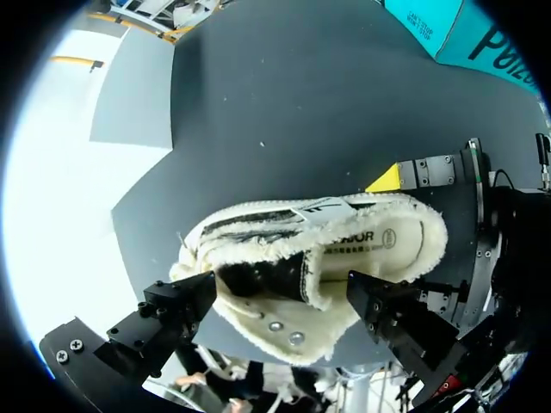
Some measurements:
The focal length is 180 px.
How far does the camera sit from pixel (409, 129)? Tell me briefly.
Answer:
13.1 centimeters.
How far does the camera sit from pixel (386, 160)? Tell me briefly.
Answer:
14.5 centimeters.
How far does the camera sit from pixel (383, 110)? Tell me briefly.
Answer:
13.8 centimeters.
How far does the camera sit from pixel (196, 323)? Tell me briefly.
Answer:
7.5 centimeters.
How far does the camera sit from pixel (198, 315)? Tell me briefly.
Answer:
7.9 centimeters.
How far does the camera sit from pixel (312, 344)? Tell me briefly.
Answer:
9.4 centimeters.
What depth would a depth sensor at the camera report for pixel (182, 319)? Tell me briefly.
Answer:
Depth: 6.4 centimeters.
